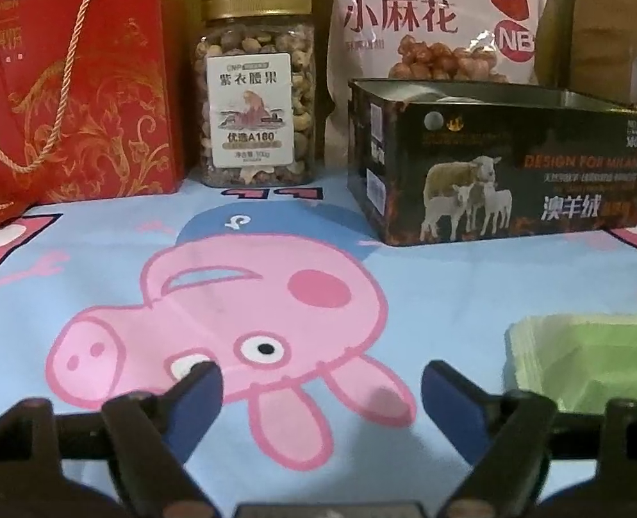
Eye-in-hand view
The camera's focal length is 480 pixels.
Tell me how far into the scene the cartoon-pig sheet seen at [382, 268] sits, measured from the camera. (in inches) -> Estimated at 9.8 inches.
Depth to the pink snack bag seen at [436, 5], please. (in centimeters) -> About 35.2 centimeters.
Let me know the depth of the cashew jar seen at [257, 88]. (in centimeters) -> Looks like 33.0 centimeters.
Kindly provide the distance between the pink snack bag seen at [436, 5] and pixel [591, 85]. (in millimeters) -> Straight line: 213 millimeters.
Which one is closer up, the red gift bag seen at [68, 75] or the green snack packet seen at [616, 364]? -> It's the green snack packet.
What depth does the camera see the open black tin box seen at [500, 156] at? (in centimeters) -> Maybe 25.1 centimeters.
